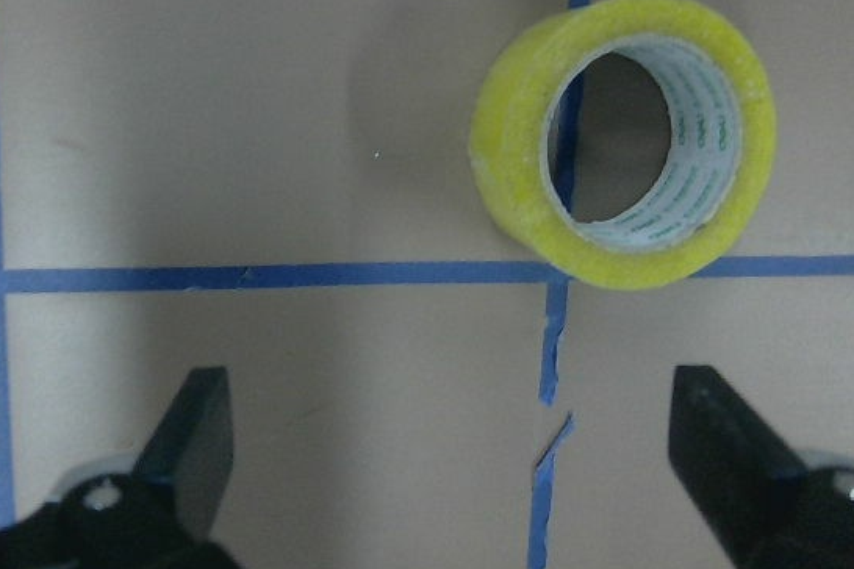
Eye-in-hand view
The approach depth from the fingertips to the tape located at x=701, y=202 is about 14.1 centimetres.
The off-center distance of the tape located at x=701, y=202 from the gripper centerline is 10.7 centimetres right.
